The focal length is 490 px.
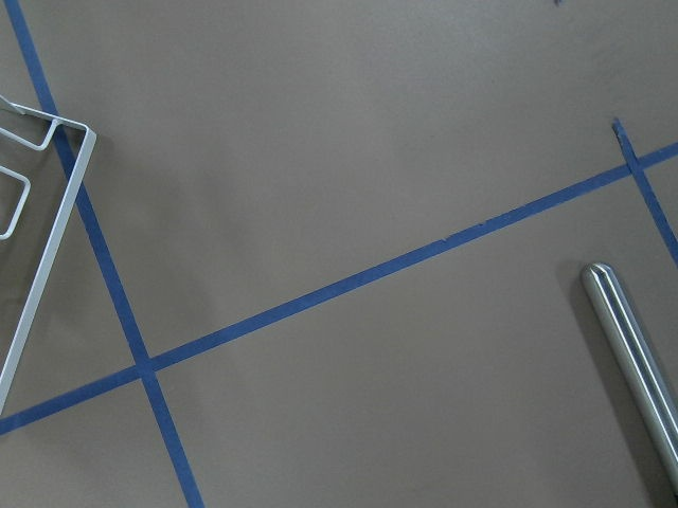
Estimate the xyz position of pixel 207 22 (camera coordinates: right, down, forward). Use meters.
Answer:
(-0.102, -0.181, 0.379)

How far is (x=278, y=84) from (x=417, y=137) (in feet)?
0.38

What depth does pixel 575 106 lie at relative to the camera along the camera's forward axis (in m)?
0.39

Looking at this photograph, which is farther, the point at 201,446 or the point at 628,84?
the point at 628,84

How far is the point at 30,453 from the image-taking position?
33.4cm

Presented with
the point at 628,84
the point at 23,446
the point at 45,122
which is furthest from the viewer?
the point at 628,84

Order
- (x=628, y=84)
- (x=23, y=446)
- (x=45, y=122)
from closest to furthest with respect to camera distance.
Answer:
(x=23, y=446)
(x=45, y=122)
(x=628, y=84)

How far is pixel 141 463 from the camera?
33.8cm

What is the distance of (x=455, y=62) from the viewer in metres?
0.39

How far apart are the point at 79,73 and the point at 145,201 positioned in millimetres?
110

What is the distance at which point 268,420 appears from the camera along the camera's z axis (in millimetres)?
348

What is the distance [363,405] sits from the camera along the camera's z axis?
35.4cm

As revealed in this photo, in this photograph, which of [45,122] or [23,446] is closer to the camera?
[23,446]

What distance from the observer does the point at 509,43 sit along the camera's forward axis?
39.5cm

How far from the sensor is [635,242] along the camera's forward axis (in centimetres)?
38.3

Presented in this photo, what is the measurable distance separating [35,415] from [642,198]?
0.48 metres

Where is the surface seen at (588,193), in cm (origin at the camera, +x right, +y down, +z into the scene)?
(19.5, -5.0, 38.5)

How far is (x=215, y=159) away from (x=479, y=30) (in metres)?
0.23

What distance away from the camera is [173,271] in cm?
35.5

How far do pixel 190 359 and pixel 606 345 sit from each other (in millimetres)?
308

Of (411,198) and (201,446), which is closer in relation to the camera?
(201,446)

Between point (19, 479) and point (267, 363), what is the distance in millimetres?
183

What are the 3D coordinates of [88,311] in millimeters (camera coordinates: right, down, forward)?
(-177, 39, 348)
